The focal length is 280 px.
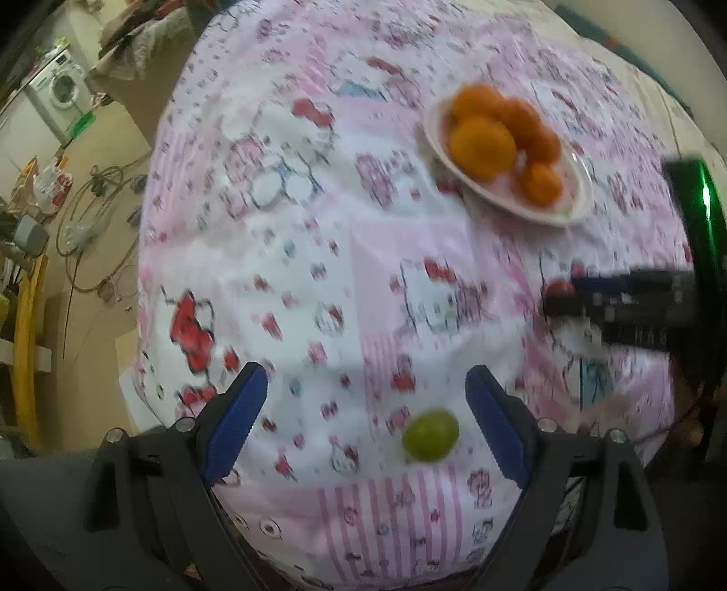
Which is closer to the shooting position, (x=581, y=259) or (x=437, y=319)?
(x=437, y=319)

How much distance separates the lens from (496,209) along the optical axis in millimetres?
218

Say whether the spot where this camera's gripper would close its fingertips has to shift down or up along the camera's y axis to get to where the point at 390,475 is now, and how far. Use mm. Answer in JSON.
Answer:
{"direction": "down", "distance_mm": 71}

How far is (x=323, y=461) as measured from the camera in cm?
13.4

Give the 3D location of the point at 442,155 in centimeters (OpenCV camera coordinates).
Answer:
(6.7, -11.7, 21.4)

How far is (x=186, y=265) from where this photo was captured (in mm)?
180

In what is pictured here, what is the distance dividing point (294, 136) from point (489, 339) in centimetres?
22.1

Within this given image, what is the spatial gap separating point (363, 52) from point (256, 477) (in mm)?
465

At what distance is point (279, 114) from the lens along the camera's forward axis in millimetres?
210

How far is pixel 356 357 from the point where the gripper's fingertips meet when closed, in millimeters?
25

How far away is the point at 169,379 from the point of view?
5.70 inches

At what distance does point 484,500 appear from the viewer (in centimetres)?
12.6

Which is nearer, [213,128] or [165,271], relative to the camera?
[165,271]

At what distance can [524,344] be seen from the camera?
175 millimetres

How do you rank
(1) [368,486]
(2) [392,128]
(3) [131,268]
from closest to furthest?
(1) [368,486] → (2) [392,128] → (3) [131,268]

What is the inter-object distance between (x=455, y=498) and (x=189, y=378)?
17.8 centimetres

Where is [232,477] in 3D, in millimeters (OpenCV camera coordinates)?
(-75, 106, 121)

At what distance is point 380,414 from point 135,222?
1056 mm

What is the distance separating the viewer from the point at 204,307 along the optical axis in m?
0.160

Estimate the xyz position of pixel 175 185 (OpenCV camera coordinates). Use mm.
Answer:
(-189, -106, 217)

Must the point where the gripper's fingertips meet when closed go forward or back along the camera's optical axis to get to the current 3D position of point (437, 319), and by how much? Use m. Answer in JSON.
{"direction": "forward", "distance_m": 0.043}

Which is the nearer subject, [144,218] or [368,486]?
[368,486]

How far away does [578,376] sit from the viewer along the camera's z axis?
0.164 meters

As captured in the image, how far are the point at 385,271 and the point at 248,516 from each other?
0.178m

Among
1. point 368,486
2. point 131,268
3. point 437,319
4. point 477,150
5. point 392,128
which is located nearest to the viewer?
point 368,486

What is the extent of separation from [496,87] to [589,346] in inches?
14.36

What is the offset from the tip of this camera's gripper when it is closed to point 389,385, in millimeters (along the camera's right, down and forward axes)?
(14, 19, 24)
